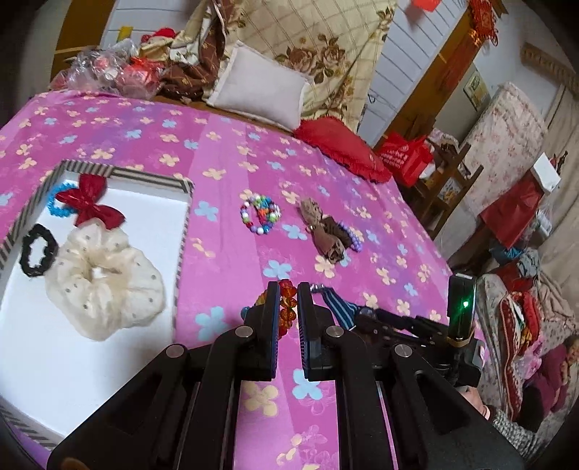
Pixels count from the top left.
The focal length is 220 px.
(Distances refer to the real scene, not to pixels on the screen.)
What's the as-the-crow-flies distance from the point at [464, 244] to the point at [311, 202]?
about 1867 mm

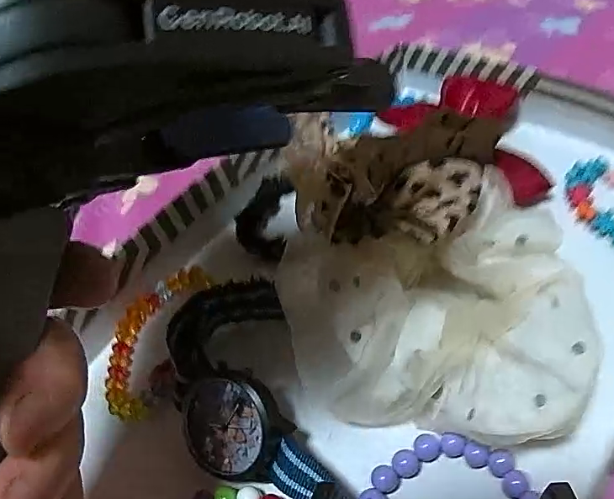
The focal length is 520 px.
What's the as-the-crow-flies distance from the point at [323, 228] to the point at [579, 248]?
about 120 mm

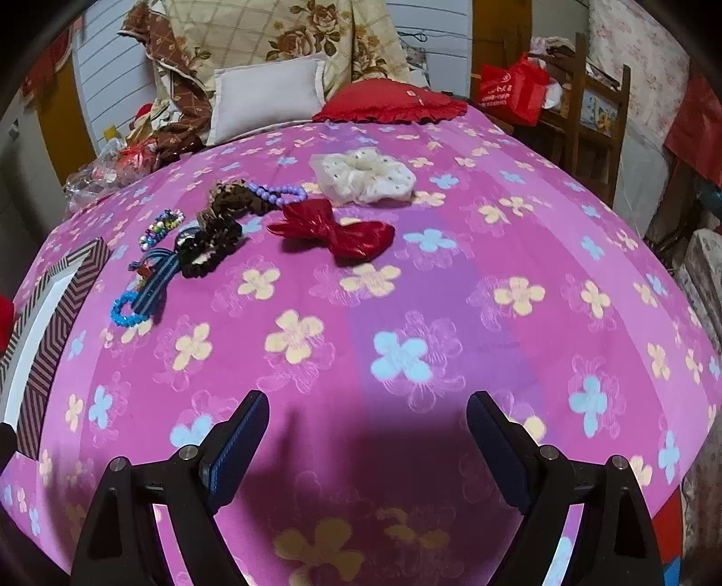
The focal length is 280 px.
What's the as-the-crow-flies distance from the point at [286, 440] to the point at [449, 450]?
about 90 mm

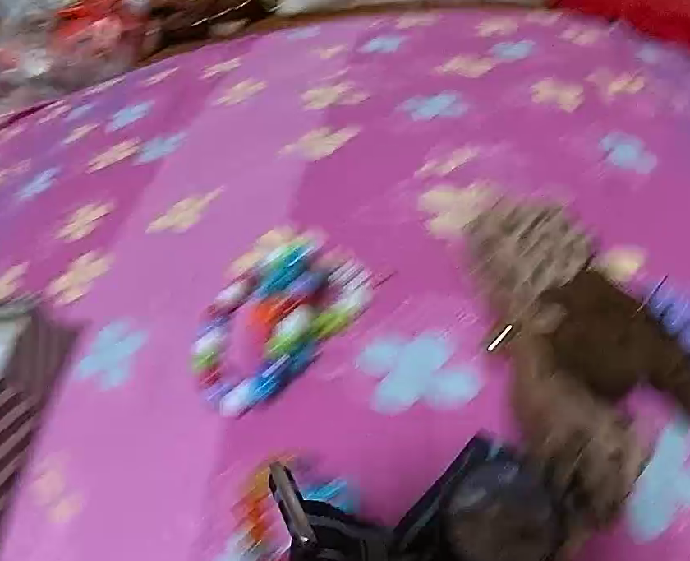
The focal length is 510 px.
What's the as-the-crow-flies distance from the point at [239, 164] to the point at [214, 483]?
about 214 mm

